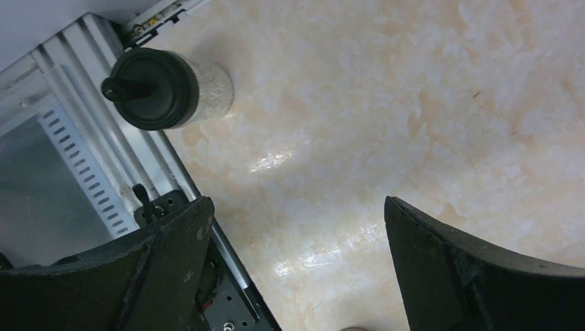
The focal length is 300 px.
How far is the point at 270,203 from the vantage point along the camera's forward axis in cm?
34.8

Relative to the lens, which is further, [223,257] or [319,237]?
[223,257]

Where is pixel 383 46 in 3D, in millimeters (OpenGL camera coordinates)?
(90, 119, -295)

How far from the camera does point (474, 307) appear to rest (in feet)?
0.238

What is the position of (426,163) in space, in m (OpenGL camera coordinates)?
(0.143, 0.002, -0.314)

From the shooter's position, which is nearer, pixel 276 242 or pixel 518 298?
pixel 518 298

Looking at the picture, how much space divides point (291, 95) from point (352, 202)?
0.444 feet

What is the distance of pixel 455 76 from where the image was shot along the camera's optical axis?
29.2 centimetres

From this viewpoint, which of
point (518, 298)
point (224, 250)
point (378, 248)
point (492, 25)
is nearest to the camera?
point (518, 298)

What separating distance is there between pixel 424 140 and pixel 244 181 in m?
0.202

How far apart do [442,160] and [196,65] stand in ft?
0.851

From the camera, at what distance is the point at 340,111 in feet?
1.032

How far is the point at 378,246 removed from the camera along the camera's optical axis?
0.342 m

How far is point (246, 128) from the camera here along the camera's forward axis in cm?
33.2

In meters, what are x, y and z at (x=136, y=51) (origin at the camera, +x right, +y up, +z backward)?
(-0.114, 0.083, -0.218)

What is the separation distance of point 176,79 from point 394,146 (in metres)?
0.220

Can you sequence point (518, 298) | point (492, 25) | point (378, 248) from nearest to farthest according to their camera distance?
point (518, 298) < point (492, 25) < point (378, 248)

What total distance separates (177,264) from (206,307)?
0.314 metres

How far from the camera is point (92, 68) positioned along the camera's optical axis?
1.107 ft

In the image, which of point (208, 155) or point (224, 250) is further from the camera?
point (224, 250)

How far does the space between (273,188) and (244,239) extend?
0.248ft

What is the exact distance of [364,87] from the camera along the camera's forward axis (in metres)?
0.306

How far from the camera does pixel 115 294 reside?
71 mm
